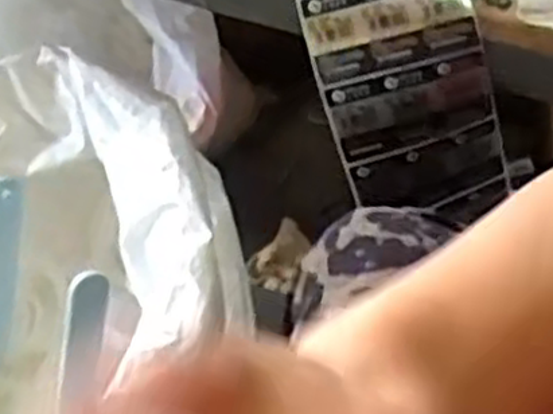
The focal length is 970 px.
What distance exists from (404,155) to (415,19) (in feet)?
0.29

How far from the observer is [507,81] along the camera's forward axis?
22.62 inches

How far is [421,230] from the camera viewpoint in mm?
485

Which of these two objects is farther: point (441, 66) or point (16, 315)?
point (16, 315)

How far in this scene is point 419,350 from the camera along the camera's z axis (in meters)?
0.25

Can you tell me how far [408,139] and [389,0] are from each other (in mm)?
89

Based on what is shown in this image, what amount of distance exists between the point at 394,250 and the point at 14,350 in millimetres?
313

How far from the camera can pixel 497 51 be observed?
0.56 meters

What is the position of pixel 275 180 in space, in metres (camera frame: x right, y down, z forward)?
(-0.001, -0.035, 1.261)

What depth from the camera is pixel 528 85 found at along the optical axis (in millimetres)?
571

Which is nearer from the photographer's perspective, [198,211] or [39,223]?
[198,211]

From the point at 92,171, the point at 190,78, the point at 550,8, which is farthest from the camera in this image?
the point at 190,78

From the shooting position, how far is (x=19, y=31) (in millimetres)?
1159

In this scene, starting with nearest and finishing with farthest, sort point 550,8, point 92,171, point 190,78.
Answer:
point 550,8
point 92,171
point 190,78

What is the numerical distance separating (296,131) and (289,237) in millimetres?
293

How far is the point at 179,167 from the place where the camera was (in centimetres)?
58.6

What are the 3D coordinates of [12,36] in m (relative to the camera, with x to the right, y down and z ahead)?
(-0.315, -0.204, 1.165)

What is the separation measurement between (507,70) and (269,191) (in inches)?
28.02

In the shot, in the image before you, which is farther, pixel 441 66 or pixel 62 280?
pixel 62 280

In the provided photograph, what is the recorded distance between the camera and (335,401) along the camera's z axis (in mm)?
185

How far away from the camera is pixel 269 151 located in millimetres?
1294

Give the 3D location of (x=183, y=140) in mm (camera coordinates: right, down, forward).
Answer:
(-57, -42, 605)

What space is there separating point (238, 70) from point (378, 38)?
72.3 centimetres
